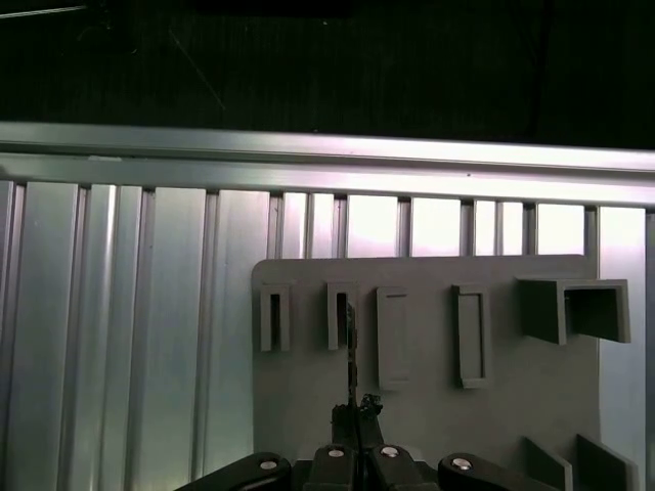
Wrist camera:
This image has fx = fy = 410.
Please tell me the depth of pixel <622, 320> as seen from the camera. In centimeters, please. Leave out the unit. 20.6
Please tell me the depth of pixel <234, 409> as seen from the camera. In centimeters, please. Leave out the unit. 24.1
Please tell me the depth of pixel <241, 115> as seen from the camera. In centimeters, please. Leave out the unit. 105.4
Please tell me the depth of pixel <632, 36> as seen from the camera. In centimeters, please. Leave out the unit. 110.4
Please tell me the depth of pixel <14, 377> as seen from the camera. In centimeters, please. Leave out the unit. 23.9
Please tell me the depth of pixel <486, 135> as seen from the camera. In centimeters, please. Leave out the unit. 107.1
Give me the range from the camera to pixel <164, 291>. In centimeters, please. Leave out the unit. 24.3
